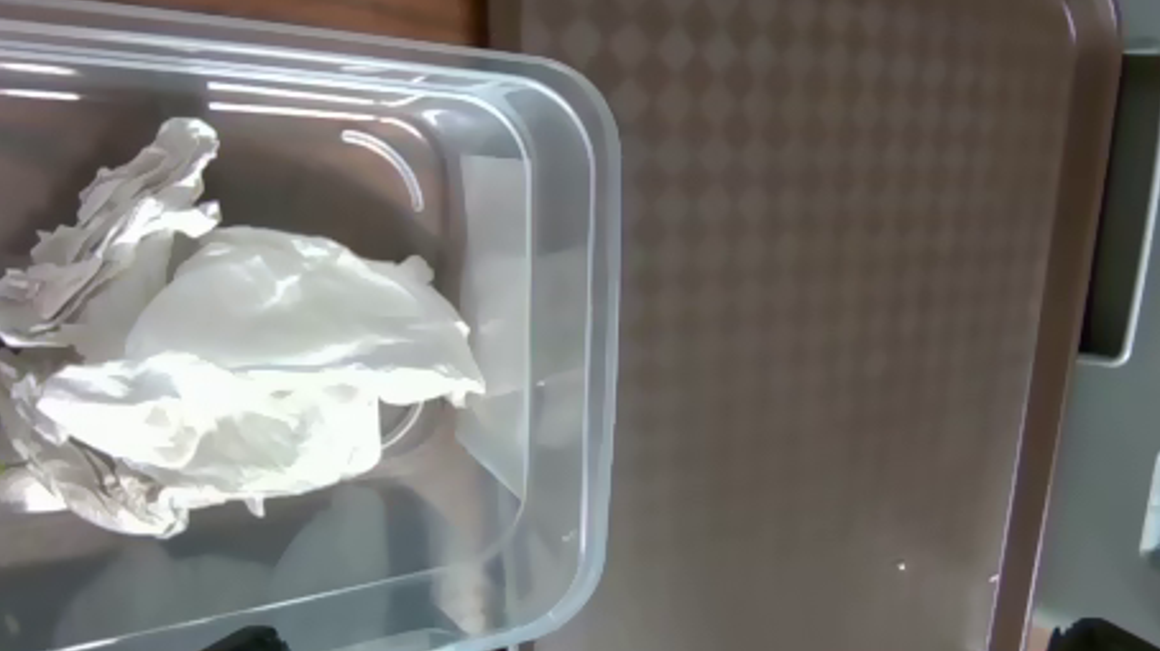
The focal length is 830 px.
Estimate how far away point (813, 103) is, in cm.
31.6
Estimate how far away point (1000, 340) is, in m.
0.406
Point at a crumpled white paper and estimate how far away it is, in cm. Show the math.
Location: (254, 358)
Endpoints: (94, 185), (315, 488)
Apparent span = sqrt((315 - 94)**2 + (488 - 185)**2) = 375 px
Physical span ~ 8.9 cm
Depth = focal length * physical span / apparent span = 830 * 8.9 / 375 = 19.7 cm
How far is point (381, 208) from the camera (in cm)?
24.9
